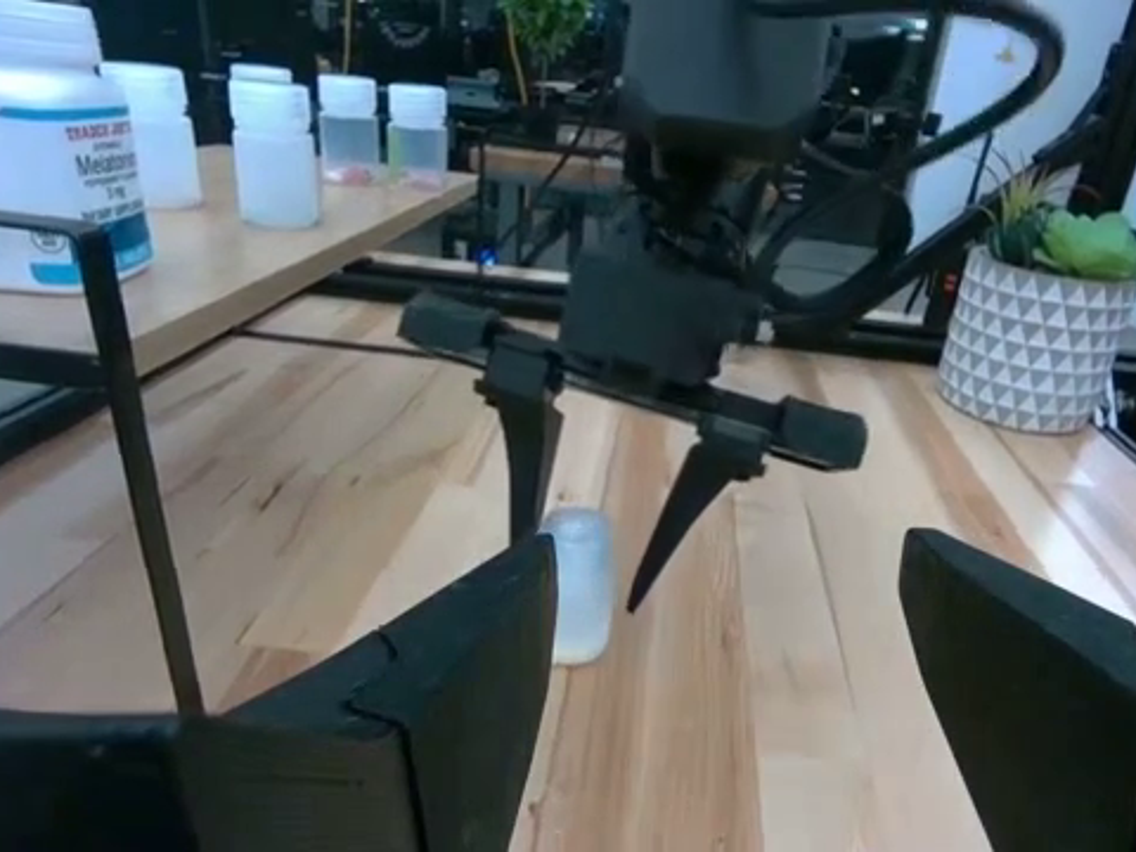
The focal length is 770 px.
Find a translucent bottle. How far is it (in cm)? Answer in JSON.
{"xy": [581, 588], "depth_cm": 31.1}
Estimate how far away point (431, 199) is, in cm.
46.5
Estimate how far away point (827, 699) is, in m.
0.32
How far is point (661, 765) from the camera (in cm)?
28.2
